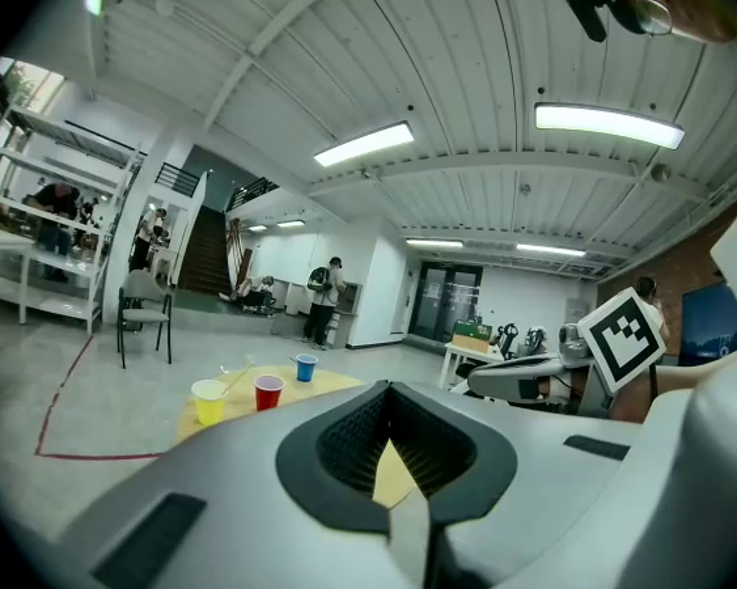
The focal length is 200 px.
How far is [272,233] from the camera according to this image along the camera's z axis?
6473 mm

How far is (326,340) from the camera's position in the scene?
382.5 centimetres

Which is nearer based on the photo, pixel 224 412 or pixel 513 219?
pixel 224 412

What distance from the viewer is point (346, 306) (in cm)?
418.0

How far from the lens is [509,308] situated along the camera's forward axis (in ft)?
14.773

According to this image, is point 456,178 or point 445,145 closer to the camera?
point 445,145

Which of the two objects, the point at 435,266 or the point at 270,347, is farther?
the point at 435,266

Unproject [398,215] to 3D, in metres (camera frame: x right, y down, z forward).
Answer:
(0.641, -1.739, 4.089)

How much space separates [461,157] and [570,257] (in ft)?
12.029

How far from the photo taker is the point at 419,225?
14.448ft

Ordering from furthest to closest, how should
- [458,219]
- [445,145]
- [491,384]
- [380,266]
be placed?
[380,266], [458,219], [445,145], [491,384]

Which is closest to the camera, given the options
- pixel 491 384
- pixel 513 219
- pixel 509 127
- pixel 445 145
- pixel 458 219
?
pixel 491 384

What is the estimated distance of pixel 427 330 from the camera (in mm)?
5531

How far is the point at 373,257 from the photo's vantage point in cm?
416.2

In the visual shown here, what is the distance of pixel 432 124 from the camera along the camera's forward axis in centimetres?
165.4

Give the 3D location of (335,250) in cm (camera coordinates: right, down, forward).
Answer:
(-80.5, -106.7, 473.2)

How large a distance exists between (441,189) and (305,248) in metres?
3.909

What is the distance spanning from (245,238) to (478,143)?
22.325 feet

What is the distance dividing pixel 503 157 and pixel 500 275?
3.901 meters

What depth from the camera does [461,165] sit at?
1919 millimetres

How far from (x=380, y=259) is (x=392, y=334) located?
207.9 cm

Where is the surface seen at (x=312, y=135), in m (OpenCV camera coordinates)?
(-0.814, -2.166, 2.228)

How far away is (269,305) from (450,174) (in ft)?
14.648
